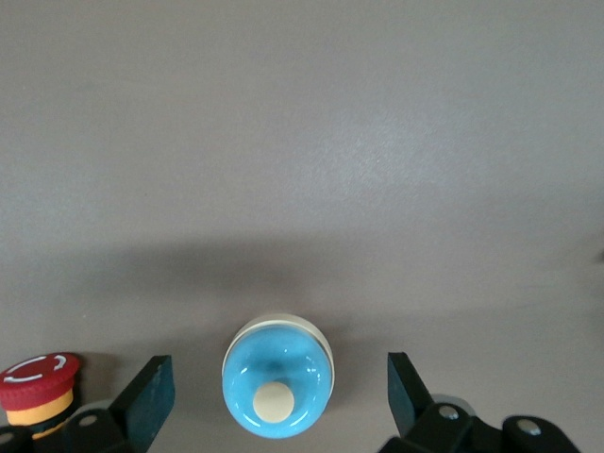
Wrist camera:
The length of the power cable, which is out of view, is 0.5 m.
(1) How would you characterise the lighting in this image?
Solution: The lighting is soft and somewhat dim, with diffuse shadows and a faint glare on the grey surface.
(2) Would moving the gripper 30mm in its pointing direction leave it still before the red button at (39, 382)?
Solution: No
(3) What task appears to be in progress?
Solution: The open gripper appears to be positioned to grasp or approach the round blue and white object between its jaws.
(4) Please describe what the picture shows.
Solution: A round blue object with a white rim and a pale central spot sits on a plain grey surface between two black gripper jaws, with a red and yellow push button at the lower left.
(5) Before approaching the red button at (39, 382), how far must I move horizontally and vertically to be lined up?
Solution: 124mm left, 22mm down
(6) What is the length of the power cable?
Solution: 0.5 m
